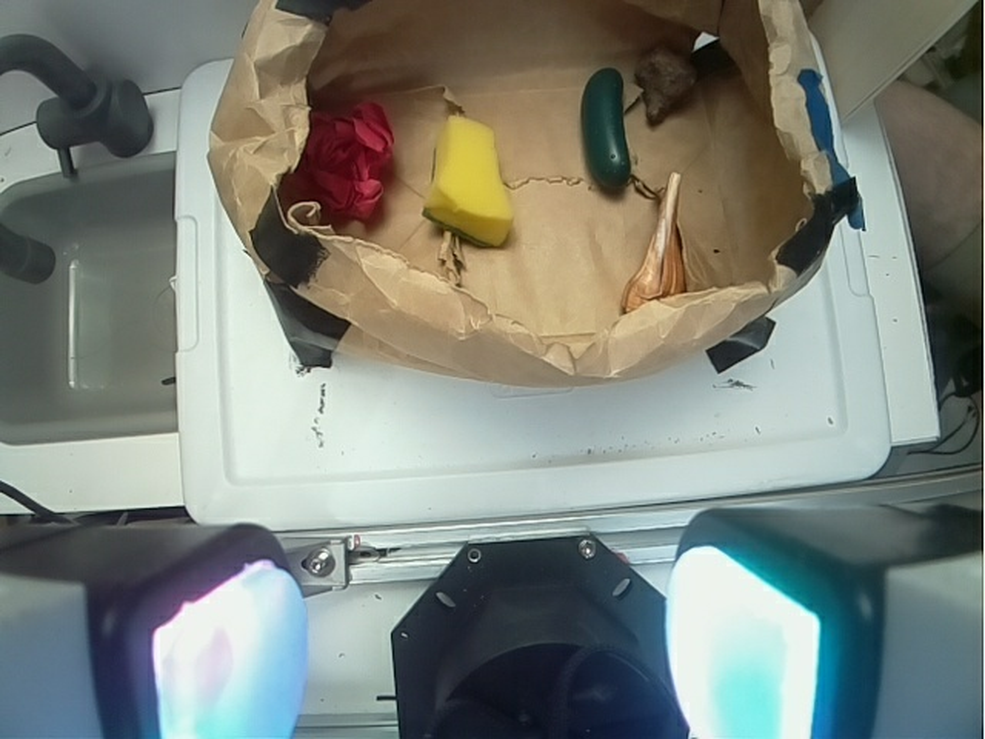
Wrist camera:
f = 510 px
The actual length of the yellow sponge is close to six centimetres.
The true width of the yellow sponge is four centimetres.
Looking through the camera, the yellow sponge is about twenty-six centimetres away.
